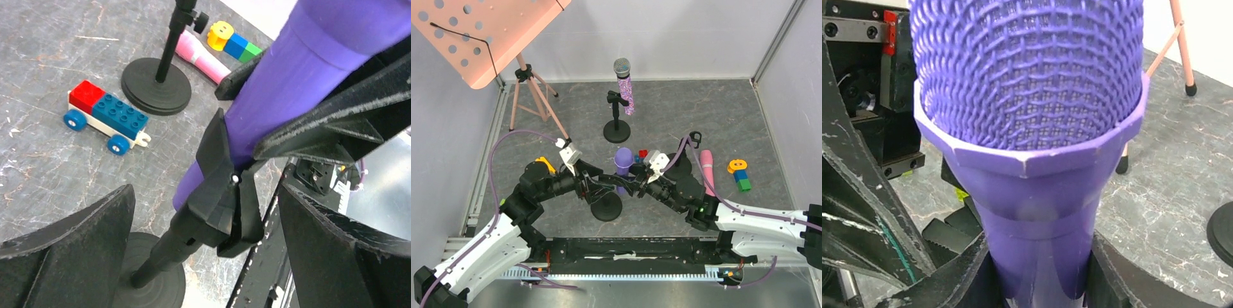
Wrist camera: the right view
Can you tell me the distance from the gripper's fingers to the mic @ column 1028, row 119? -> 9.3cm
